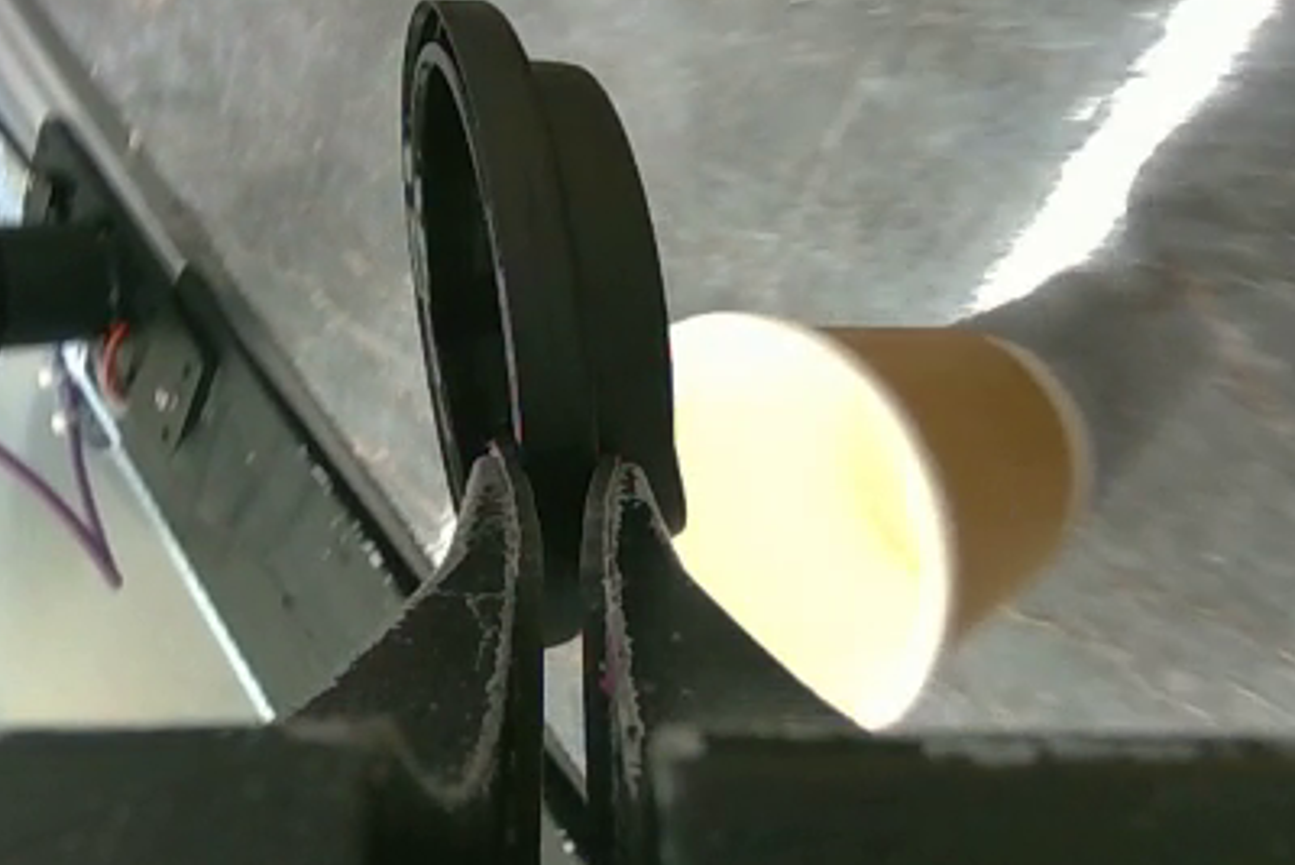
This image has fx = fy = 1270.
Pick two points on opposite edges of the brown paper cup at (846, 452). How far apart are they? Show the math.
Real size ~ 8.2 cm
Edges: (702, 317), (1004, 601)
Size in the image = sqrt((1004 - 702)**2 + (601 - 317)**2) = 415 px
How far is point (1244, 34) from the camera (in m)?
0.262
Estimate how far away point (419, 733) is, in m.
0.075
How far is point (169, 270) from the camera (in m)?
0.596
